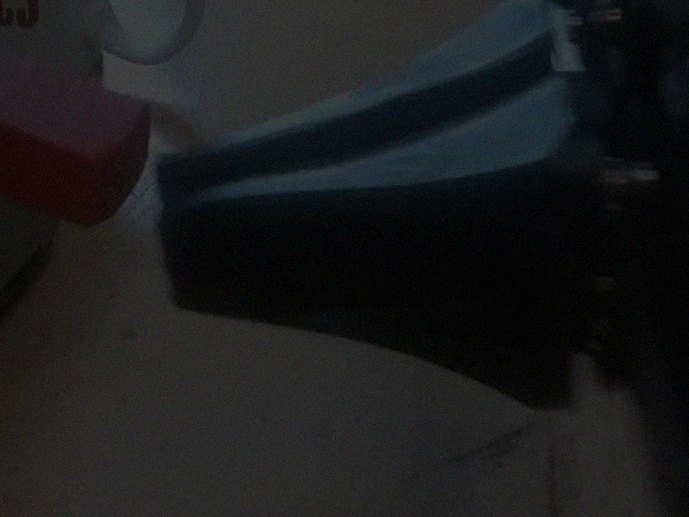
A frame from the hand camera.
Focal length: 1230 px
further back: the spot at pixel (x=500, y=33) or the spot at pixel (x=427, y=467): The spot at pixel (x=427, y=467)
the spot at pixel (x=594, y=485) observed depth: 14.3 inches
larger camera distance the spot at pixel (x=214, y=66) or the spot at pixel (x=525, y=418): The spot at pixel (x=214, y=66)
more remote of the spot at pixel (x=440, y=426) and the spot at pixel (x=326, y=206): The spot at pixel (x=440, y=426)
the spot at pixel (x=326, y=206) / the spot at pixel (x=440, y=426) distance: 7.7 inches
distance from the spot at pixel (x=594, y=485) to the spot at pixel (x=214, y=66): 9.5 inches
